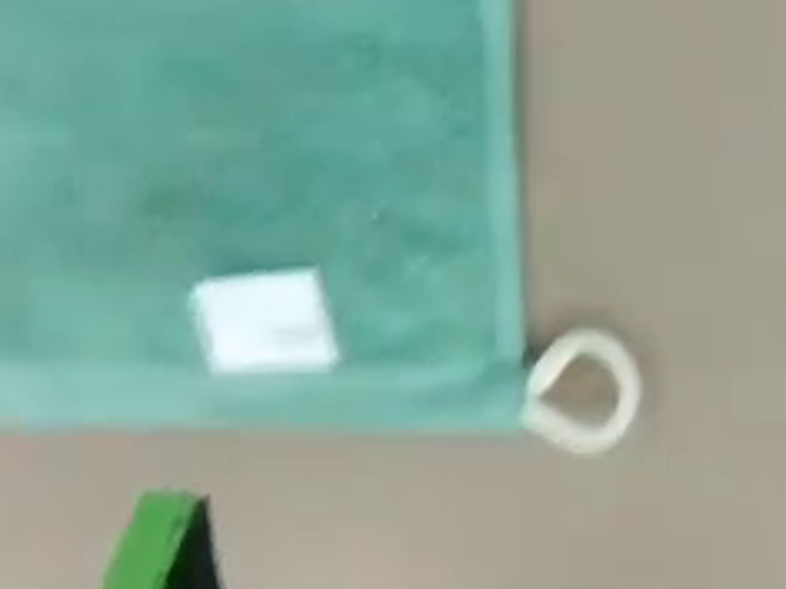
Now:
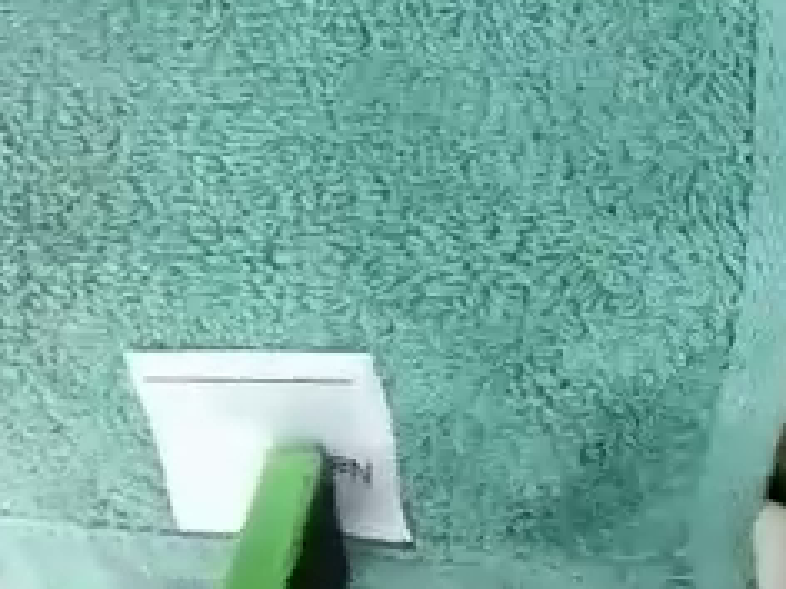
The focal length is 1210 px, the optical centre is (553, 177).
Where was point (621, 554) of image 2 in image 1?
[448, 356]
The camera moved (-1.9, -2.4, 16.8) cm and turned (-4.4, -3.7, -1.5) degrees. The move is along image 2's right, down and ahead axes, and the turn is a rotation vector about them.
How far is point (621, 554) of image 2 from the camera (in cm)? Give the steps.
In image 1: (448, 356)
Lens distortion: too large to triangulate
Depth by eye ≈ 15.2 cm
